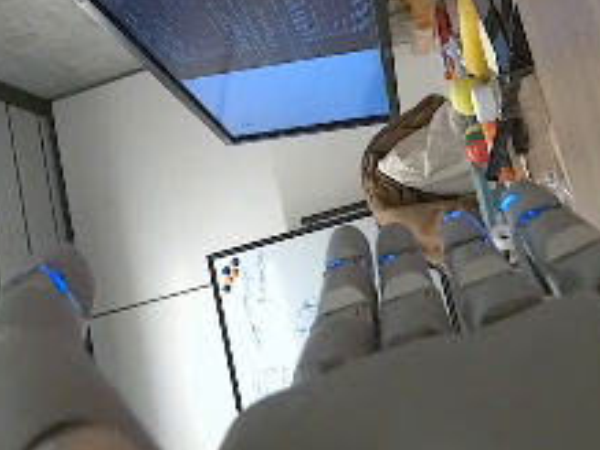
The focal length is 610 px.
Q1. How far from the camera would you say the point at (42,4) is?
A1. Estimated at 1.96 m.

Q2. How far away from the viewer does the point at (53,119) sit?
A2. That's 2.68 m.

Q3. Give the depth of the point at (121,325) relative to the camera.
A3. Maybe 2.55 m.

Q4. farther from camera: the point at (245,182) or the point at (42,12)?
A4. The point at (245,182) is more distant.

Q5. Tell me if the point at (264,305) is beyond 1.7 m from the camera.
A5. yes

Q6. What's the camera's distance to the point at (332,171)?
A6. Roughly 2.44 m from the viewpoint.

